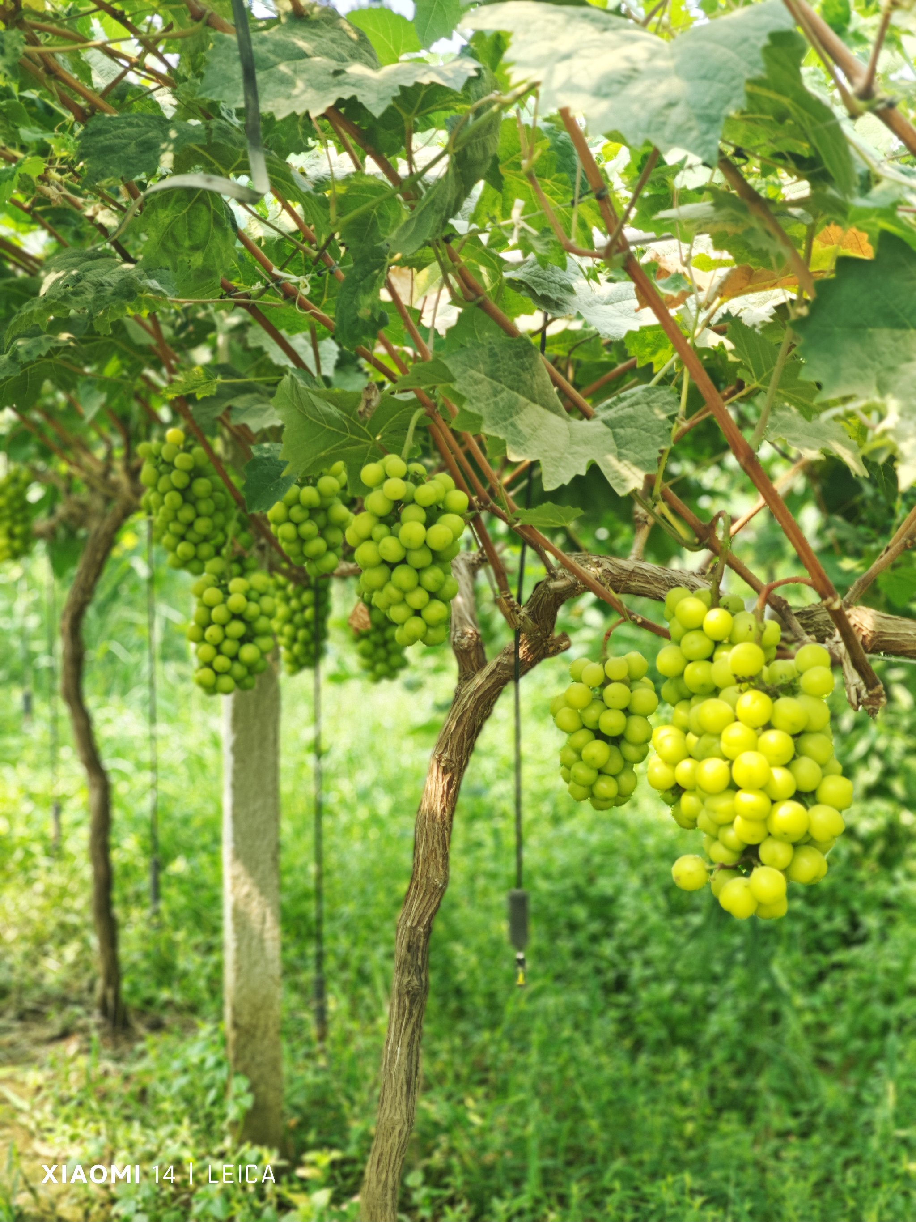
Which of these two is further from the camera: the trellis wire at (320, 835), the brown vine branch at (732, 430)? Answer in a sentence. When the trellis wire at (320, 835) and the brown vine branch at (732, 430) are compared by camera distance, the farther is the trellis wire.
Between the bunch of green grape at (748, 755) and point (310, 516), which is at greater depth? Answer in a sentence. As for the bunch of green grape at (748, 755) and point (310, 516), the farther away is point (310, 516).
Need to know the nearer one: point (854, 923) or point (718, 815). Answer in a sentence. The nearer to the camera, of point (854, 923) and point (718, 815), is point (718, 815).
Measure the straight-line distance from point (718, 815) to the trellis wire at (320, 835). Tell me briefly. Straight-line distance, point (718, 815) to the trellis wire at (320, 835): 101 cm.
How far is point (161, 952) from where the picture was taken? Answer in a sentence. Along the camera's viewing axis, point (161, 952) is 230 cm out.
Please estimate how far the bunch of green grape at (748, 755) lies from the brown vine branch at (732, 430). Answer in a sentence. The straight-line distance between the bunch of green grape at (748, 755) and the brown vine branch at (732, 430) is 22 cm.
